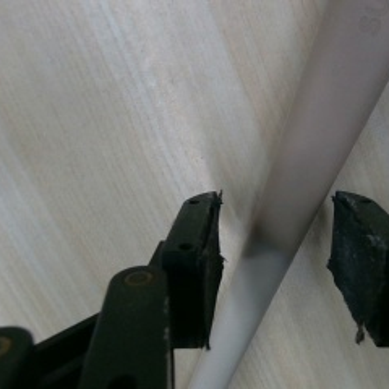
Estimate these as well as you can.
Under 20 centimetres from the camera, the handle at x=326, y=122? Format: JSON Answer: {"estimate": true}
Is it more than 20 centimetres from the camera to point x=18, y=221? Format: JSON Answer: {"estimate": false}
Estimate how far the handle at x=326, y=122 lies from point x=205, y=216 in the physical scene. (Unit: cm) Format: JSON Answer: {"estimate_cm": 4.2}
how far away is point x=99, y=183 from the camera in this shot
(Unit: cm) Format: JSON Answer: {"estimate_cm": 12.9}
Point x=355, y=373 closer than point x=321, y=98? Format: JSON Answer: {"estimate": false}
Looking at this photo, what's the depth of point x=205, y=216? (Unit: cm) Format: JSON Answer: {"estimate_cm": 8.4}
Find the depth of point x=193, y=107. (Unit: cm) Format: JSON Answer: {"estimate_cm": 11.3}
